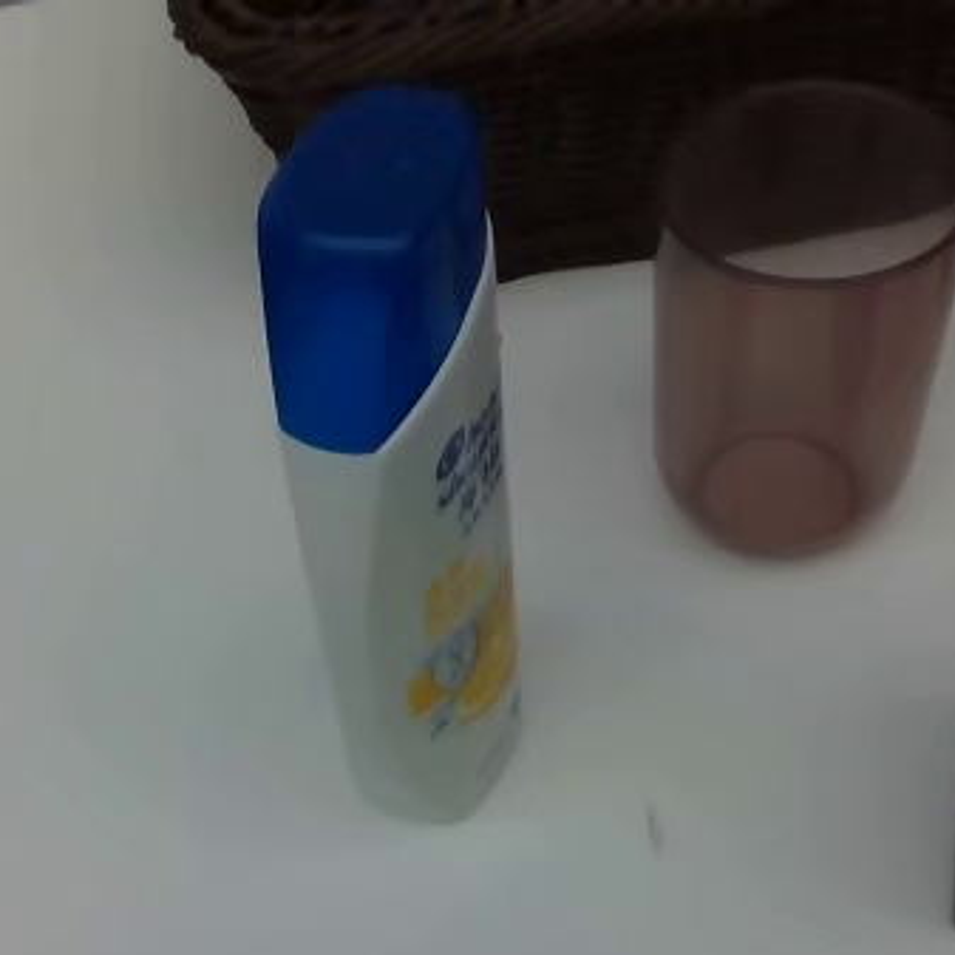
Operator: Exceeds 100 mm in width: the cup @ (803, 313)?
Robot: nope
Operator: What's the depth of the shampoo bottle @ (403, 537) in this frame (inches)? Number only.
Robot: 13.2
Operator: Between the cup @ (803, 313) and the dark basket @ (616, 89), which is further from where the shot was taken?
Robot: dark basket
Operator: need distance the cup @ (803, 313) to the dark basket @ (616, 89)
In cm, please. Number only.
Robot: 12.1
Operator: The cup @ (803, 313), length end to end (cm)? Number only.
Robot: 11.7
